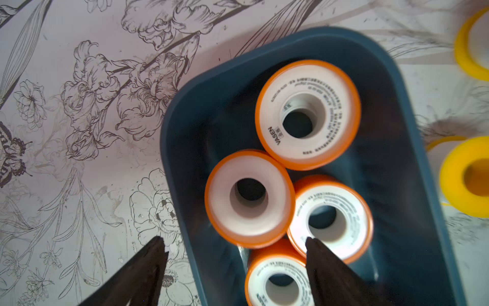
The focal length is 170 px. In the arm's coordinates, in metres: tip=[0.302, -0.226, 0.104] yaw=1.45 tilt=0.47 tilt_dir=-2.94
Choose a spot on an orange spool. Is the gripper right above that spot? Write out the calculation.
Orange spool: at (330, 219)
Where the gripper would land: (245, 216)
Offset right in the image ≈ 0.077 m
Offset up in the image ≈ -0.014 m
Image right, in the arm's axes = (cos(yaw), sin(yaw)) = (cos(1.45), sin(1.45)) = (0.121, 0.993)
Image up, in the arm's axes = (-sin(yaw), cos(yaw)) = (-0.993, 0.121)
Move = offset right × image right + offset up × image up = 0.077 × (0.121, 0.993) + (-0.014) × (-0.993, 0.121) = (0.023, 0.075) m
Target = tip + move = (0.302, -0.226) + (0.023, 0.075) = (0.325, -0.151) m
Length of the move = √(0.023² + 0.075²) = 0.078 m
Lined up (within 0.02 m)? 0.078 ≥ 0.02, so no
